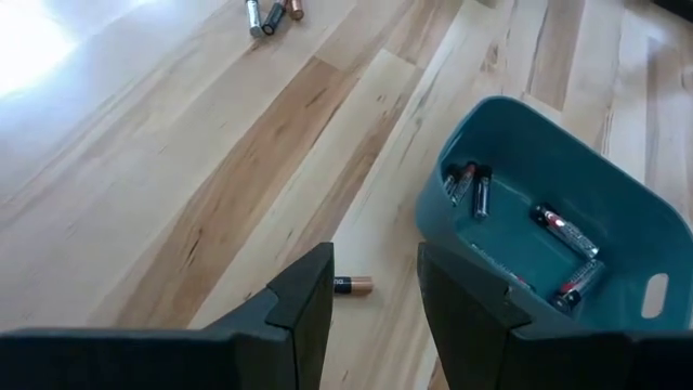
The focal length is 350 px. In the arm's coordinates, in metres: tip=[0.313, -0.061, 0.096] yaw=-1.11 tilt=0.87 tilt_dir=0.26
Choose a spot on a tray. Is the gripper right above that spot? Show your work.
Tray: pixel (606, 206)
Where the gripper would land: (325, 319)
Gap right in the image ≈ 0.188 m
Gap up in the image ≈ 0.075 m
Image right, in the arm's axes = (cos(yaw), sin(yaw)) = (cos(-1.11), sin(-1.11)) = (0.445, -0.896)
Image up, in the arm's axes = (-sin(yaw), cos(yaw)) = (0.896, 0.445)
Move = gap right × image right + gap up × image up = 0.188 × (0.445, -0.896) + 0.075 × (0.896, 0.445) = (0.151, -0.135) m
Goal = tip + move = (0.313, -0.061) + (0.151, -0.135) = (0.464, -0.196) m
Length of the move = √(0.151² + (-0.135)²) = 0.203 m
Lined up (within 0.02 m)? 0.203 ≥ 0.02, so no
